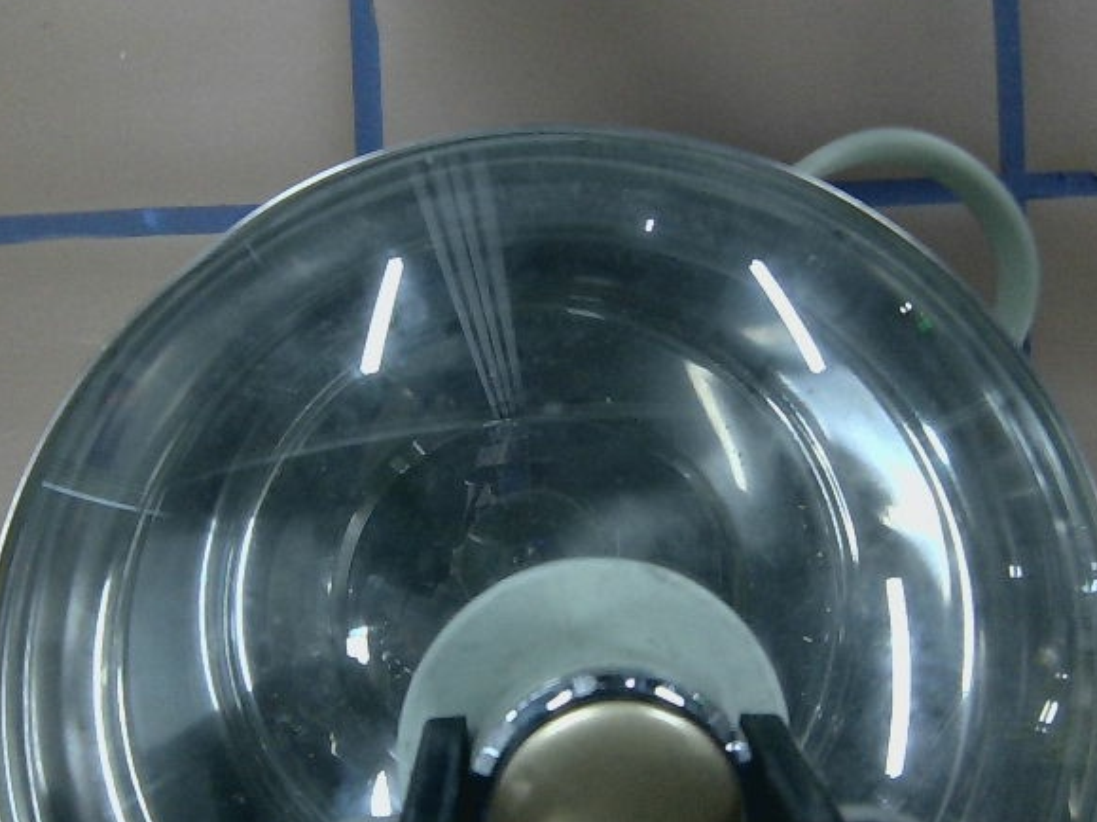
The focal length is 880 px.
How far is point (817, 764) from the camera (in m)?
0.21
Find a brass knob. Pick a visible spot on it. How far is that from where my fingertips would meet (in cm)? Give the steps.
Where the fingertips would meet: at (601, 766), depth ≈ 16.0 cm
Brass knob: at (612, 800), depth ≈ 12.8 cm
Ahead = object depth - fingertip depth = 12.8 - 16.0 = -3.2 cm
Right of the fingertips ≈ -0.1 cm
Down from the fingertips ≈ -0.7 cm
Distance = sqrt(ahead^2 + right^2 + down^2) = sqrt((-3.2)^2 + (-0.1)^2 + (-0.7)^2) = 3.3 cm
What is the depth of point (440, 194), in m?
0.18
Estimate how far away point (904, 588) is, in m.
0.20
